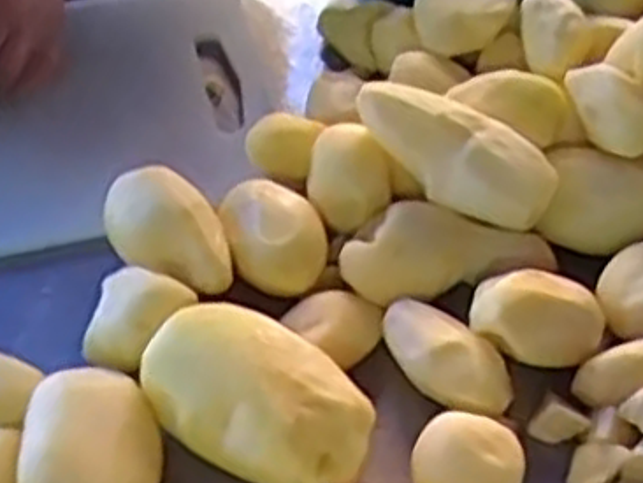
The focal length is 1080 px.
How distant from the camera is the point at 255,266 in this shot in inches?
25.61

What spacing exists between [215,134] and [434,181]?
7.47 inches

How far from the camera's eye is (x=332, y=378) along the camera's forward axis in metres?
0.56

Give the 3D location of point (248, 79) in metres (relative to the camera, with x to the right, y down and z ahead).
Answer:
(-0.054, -0.120, 0.823)

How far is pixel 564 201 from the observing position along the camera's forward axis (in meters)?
0.65

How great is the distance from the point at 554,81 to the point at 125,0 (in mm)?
369

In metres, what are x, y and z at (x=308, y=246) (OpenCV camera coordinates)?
(-0.008, 0.003, 0.637)

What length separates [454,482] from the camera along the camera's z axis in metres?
0.54

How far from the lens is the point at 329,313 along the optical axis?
61.8 centimetres

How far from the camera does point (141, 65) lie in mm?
830

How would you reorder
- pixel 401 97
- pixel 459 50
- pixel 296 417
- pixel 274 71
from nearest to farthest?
pixel 296 417 < pixel 401 97 < pixel 459 50 < pixel 274 71

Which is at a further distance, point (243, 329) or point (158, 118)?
point (158, 118)

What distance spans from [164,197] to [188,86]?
18.8cm

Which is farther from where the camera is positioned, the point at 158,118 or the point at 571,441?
the point at 158,118

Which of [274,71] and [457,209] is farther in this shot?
[274,71]

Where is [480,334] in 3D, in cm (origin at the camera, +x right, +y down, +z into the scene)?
(8.8, 5.2, 59.7)

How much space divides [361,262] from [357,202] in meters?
0.05

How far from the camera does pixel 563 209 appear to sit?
2.137 ft

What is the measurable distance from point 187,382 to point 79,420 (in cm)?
5.7

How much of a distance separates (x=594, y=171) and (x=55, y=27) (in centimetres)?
41.2

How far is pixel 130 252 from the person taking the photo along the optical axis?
2.168ft

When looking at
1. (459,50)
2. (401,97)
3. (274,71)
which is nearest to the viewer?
(401,97)

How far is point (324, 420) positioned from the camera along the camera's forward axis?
54.5 centimetres
